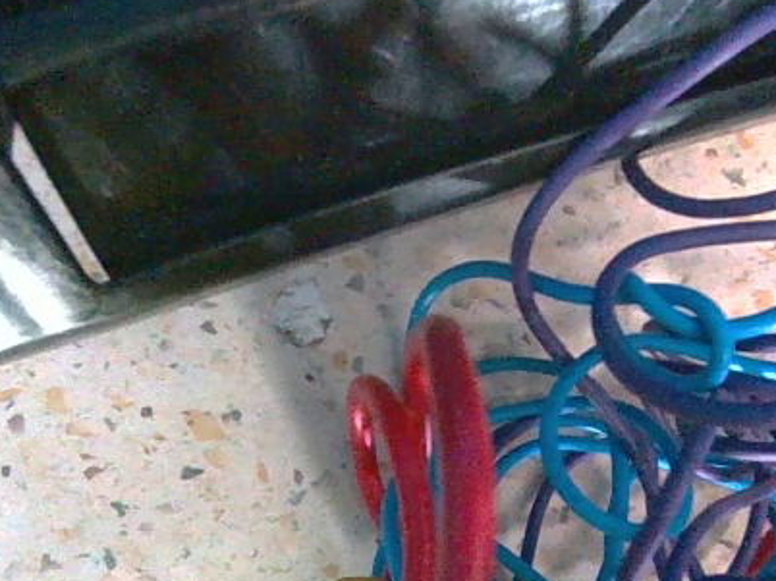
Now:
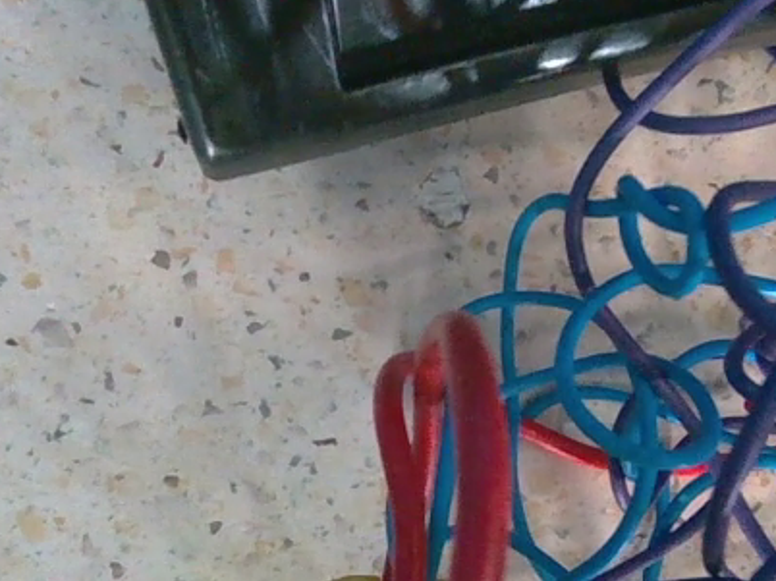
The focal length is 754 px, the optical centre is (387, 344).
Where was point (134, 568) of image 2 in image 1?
out of view
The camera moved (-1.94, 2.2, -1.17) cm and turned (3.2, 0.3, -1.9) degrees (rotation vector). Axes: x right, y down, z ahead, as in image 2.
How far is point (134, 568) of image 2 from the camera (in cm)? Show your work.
Same point in image 1: out of view, so can't triangulate
Estimated depth ≈ 10.1 cm
